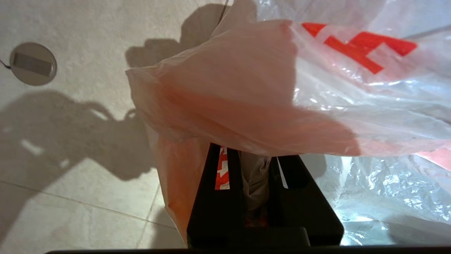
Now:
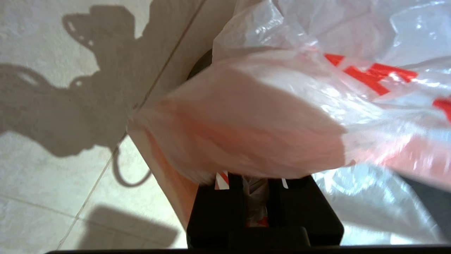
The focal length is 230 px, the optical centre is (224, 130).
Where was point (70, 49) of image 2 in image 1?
[120, 68]
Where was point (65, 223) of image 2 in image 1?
[138, 225]
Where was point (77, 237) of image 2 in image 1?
[149, 238]
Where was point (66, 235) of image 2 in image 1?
[141, 236]
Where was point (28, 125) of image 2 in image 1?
[97, 141]
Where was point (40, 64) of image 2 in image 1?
[98, 86]
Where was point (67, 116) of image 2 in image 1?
[126, 128]
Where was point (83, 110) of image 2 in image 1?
[138, 121]
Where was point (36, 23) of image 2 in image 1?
[91, 52]
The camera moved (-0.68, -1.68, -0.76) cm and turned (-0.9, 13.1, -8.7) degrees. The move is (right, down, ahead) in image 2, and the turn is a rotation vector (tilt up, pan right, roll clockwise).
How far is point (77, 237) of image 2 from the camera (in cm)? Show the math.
In image 1: (149, 238)
Lens distortion: small
With the camera's turn undone = (149, 238) rotated by (0.9, -13.1, 8.7) degrees = (68, 228)
Parallax in x = 68 - 77 = -9 px, too small to triangulate
Estimated depth ≈ 35.7 cm
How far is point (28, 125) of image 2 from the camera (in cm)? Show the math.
In image 1: (97, 141)
Lens distortion: small
With the camera's turn undone = (97, 141) rotated by (0.9, -13.1, 8.7) degrees = (17, 112)
Parallax in y = 112 - 125 = -13 px
Pixels from centre = 112 - 130 = -18 px
Depth = (focal length * move down - pixels from centre * move ahead) / parallax = (230 * (-1.68) - (-18) * (-0.76)) / (-13) = (-386.4 - 13.68) / (-13) = -400.08 / (-13) = 30.8 cm
